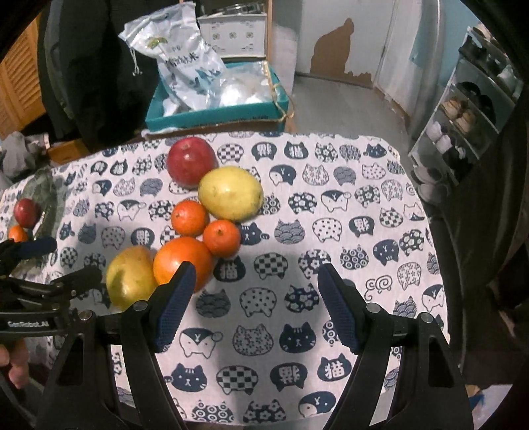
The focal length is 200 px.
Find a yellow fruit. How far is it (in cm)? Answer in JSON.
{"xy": [230, 193], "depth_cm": 22.7}
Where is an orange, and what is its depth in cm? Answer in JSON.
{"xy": [181, 250], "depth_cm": 19.0}
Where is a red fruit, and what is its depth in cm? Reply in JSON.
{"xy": [191, 157], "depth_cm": 24.6}
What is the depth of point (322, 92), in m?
1.193
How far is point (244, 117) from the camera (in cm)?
45.1
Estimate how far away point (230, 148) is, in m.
0.313
